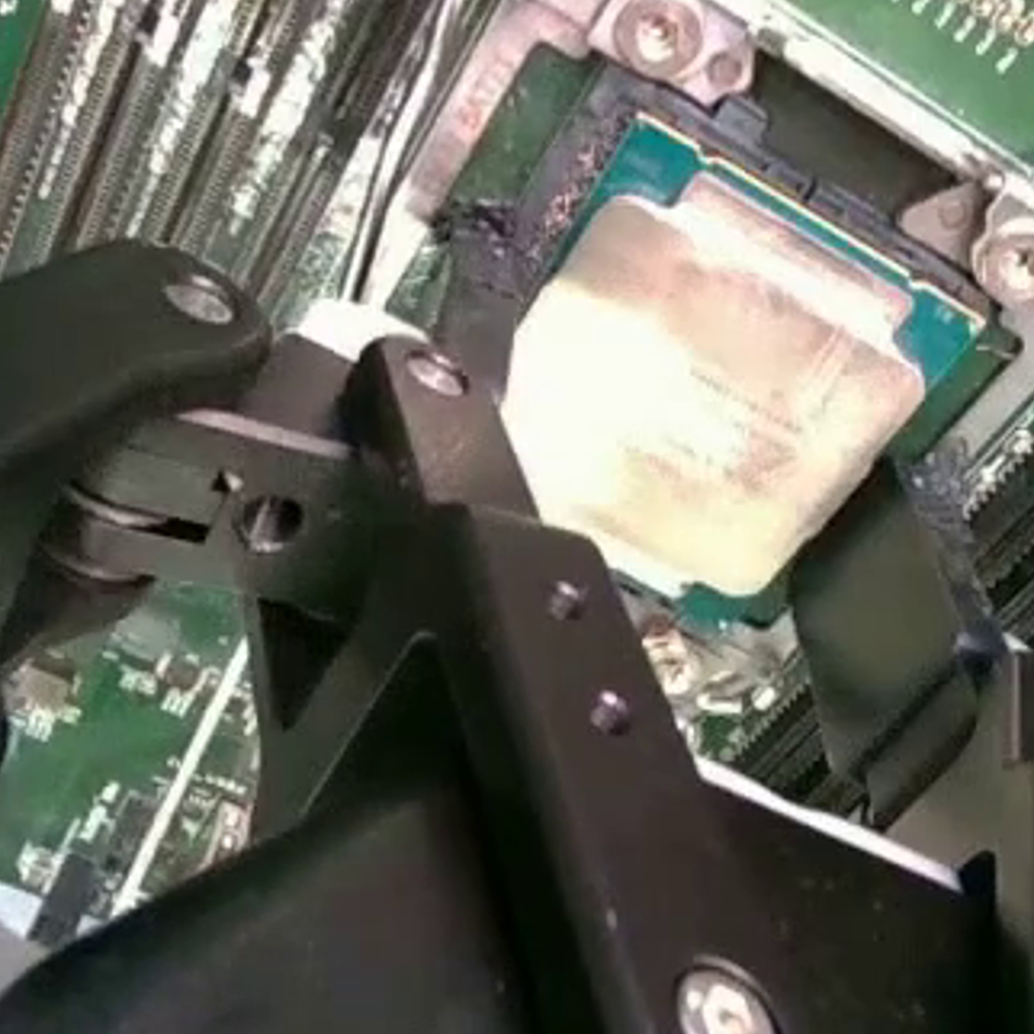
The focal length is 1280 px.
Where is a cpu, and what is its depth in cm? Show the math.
Pixel: (704, 377)
Edge pixels: (543, 287), (861, 475)
Size in pixels = sqrt((861 - 543)^2 + (475 - 287)^2) = 369 px
Real size: about 4.2 cm
Distance = focal length * real size / size in pixels = 1280 * 4.2 / 369 = 14.6 cm
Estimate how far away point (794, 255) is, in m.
0.135
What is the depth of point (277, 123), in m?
0.135
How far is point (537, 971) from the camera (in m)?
0.066
